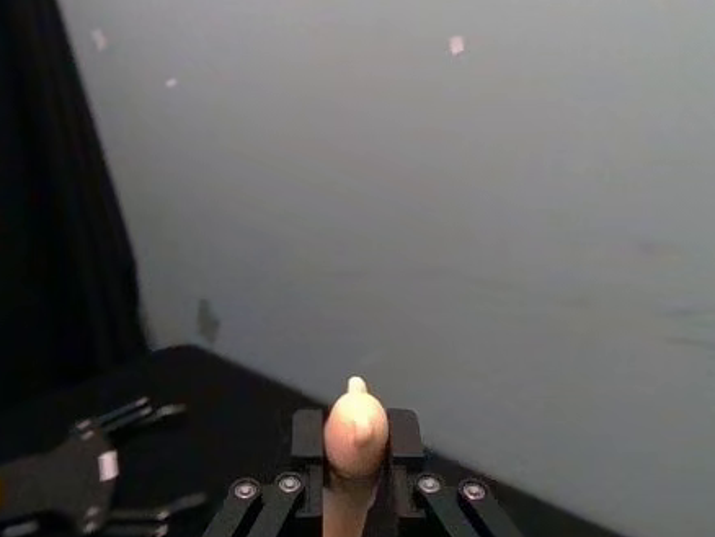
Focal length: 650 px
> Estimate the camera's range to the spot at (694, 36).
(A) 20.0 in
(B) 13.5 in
(B)
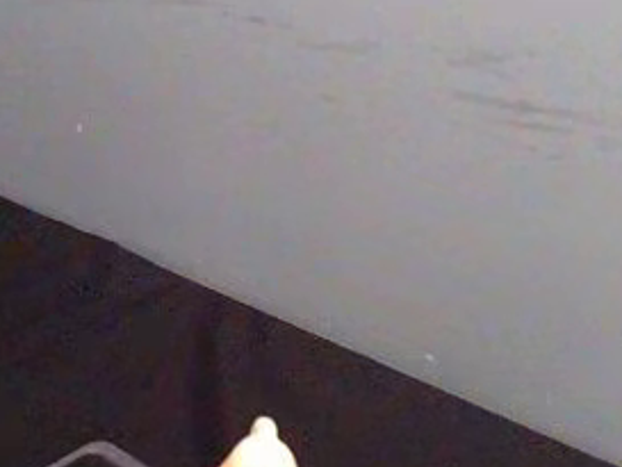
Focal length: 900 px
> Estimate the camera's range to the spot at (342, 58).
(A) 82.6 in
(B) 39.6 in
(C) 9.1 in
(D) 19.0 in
(D)
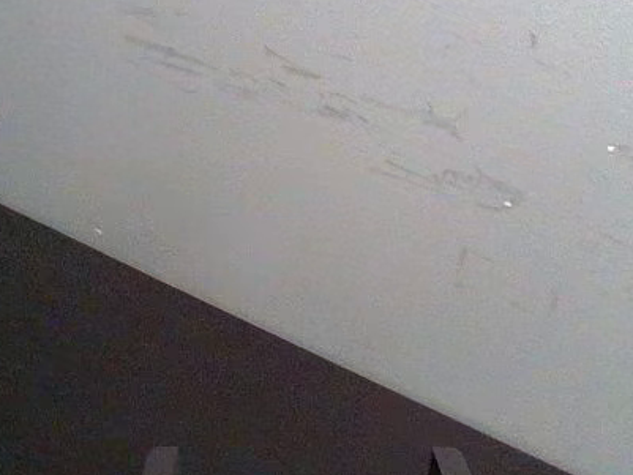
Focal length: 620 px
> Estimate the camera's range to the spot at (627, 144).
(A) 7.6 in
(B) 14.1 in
(B)
